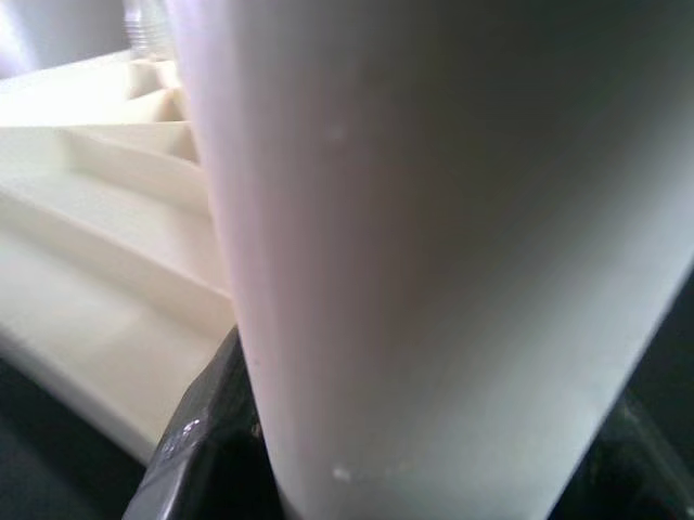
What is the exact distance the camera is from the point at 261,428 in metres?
0.062

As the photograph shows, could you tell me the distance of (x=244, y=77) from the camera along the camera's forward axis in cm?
4.5

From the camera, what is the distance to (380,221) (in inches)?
1.81

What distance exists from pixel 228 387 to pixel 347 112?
42 millimetres

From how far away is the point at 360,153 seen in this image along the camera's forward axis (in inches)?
1.71

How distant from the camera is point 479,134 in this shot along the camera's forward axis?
41mm

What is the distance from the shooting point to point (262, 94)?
45 mm

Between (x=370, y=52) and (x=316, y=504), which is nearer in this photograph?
(x=370, y=52)

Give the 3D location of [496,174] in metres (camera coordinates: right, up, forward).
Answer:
(0.014, 0.008, 0.042)

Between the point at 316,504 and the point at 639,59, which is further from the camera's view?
the point at 316,504

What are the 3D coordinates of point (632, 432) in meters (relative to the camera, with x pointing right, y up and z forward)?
(0.038, -0.024, 0.058)

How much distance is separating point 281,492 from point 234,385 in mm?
17

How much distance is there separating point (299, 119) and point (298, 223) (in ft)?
0.038

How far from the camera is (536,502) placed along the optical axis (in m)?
0.059

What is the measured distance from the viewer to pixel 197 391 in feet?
0.211

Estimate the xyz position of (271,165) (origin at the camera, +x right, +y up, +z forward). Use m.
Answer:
(-0.008, 0.010, 0.048)

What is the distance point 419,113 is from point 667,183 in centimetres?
3.0

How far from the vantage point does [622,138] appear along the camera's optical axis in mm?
42

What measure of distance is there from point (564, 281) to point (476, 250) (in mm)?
12
